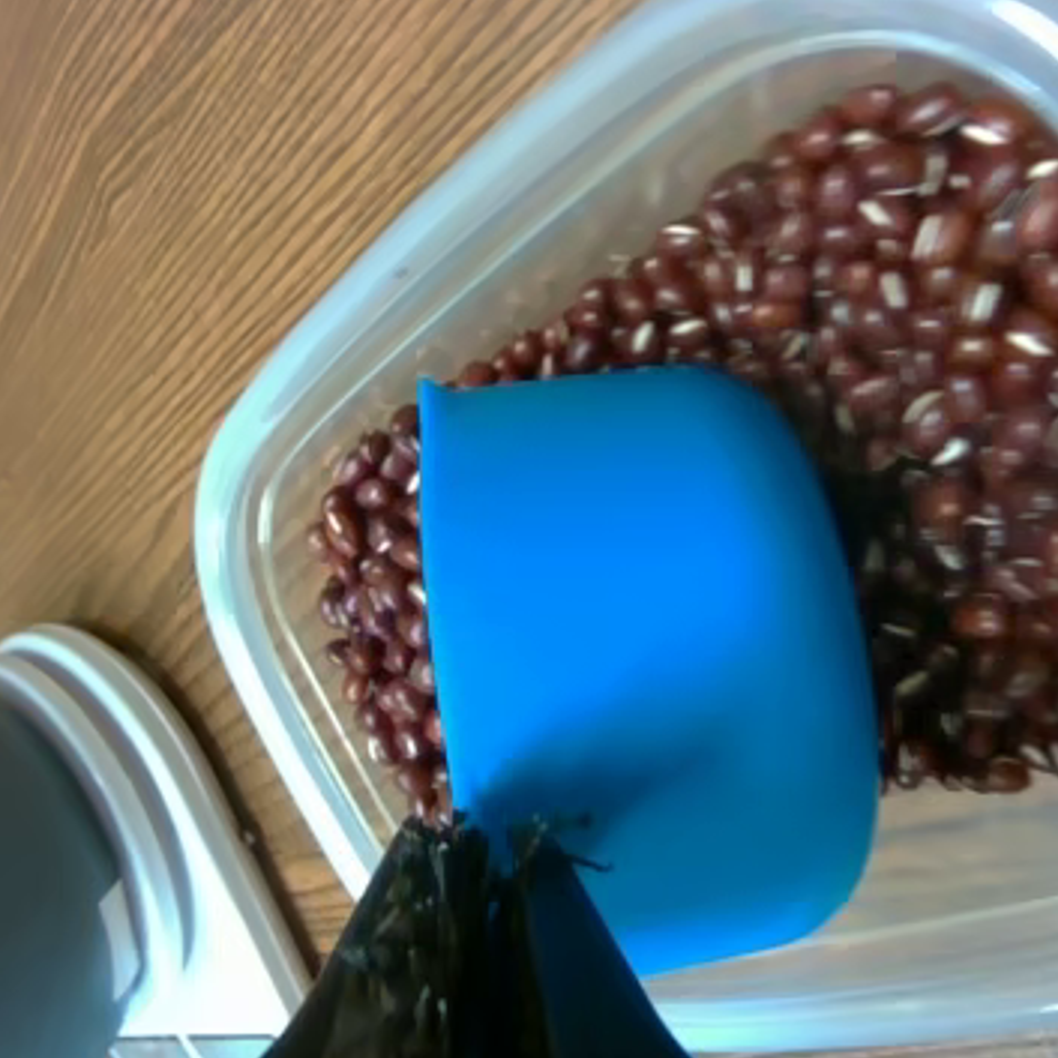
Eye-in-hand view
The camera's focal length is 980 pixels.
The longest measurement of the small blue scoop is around 70 millimetres.
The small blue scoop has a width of 47 millimetres.
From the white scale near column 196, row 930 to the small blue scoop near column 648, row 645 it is 282 millimetres.
